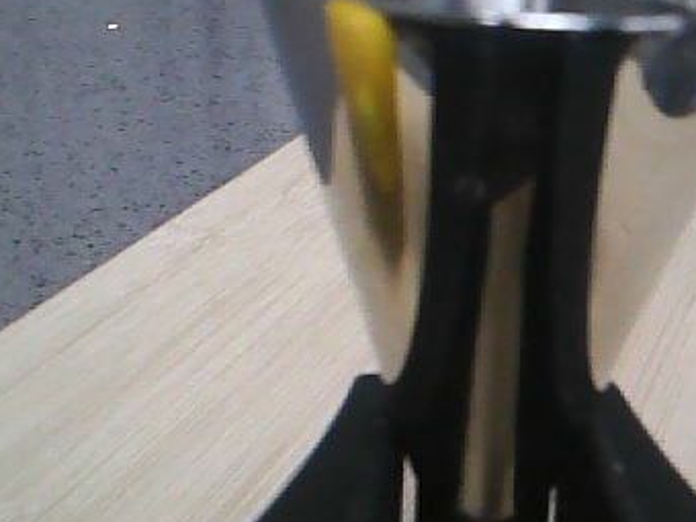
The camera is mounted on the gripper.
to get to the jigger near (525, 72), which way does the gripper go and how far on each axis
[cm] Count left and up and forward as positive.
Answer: (-0.3, 5.2, -2.7)
